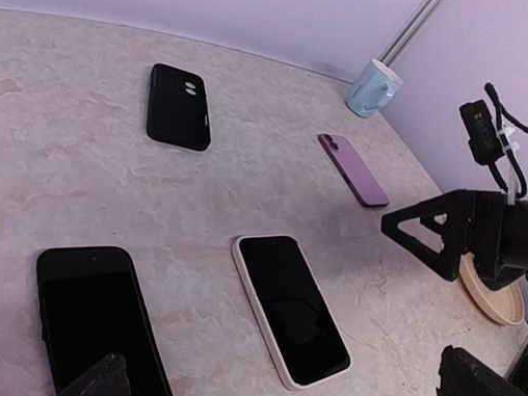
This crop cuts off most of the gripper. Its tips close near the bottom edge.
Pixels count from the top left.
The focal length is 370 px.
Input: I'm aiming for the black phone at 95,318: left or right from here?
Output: left
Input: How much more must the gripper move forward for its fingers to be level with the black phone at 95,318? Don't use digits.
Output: ten centimetres
